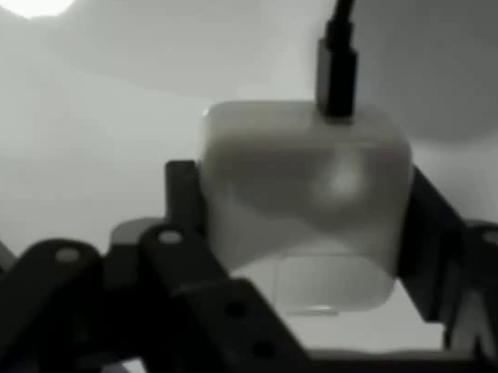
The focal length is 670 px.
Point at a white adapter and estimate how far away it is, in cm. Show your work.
Location: (305, 175)
Opposite edges: (306, 102), (306, 311)
Apparent size = 311 − 102 = 209 px
Physical size ≈ 4.7 cm
Distance = focal length × physical size ÷ apparent size = 670 × 4.7 ÷ 209 = 15.1 cm
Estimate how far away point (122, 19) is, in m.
0.21
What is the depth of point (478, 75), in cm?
18.9
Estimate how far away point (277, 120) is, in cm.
14.5
